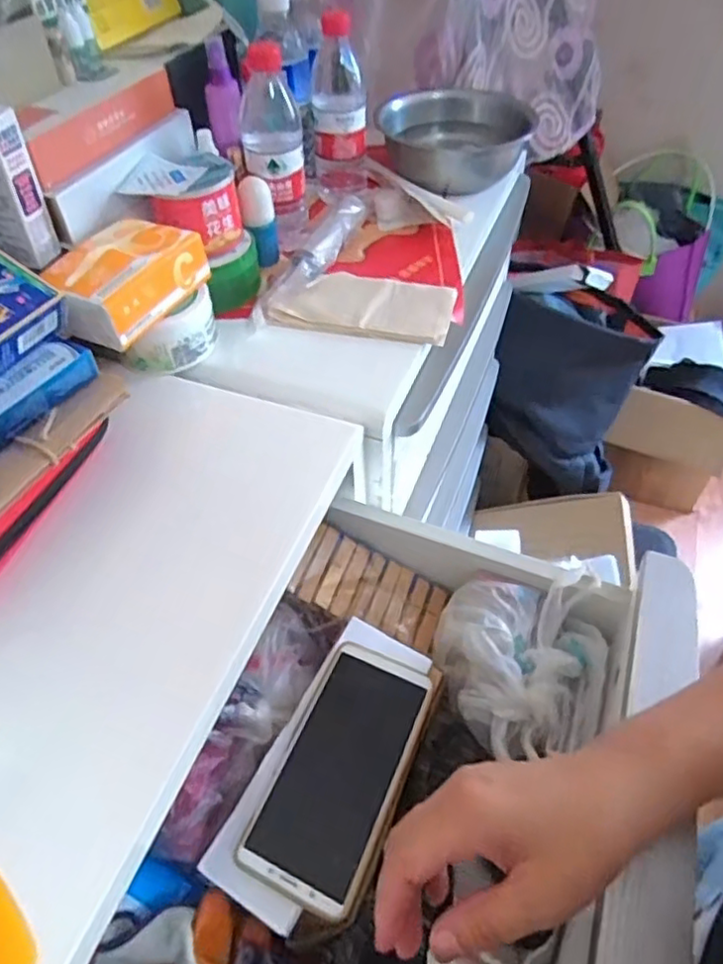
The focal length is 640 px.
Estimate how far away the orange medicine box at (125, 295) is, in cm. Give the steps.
Opposite edges: (69, 335), (191, 231)
True size: about 13.6 cm
Size in pixels = sqrt((191 - 69)^2 + (335 - 231)^2) = 160 px
Depth = focal length * true size / size in pixels = 640 * 13.6 / 160 = 54.4 cm
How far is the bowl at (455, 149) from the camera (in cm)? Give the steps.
Opposite edges: (375, 122), (536, 122)
True size: about 21.1 cm
Size in pixels = 536 - 375 = 161 px
Depth = focal length * true size / size in pixels = 640 * 21.1 / 161 = 83.9 cm
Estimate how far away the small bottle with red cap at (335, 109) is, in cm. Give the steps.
Opposite edges: (339, 8), (339, 187)
True size: about 20.9 cm
Size in pixels = 187 - 8 = 179 px
Depth = focal length * true size / size in pixels = 640 * 20.9 / 179 = 74.7 cm
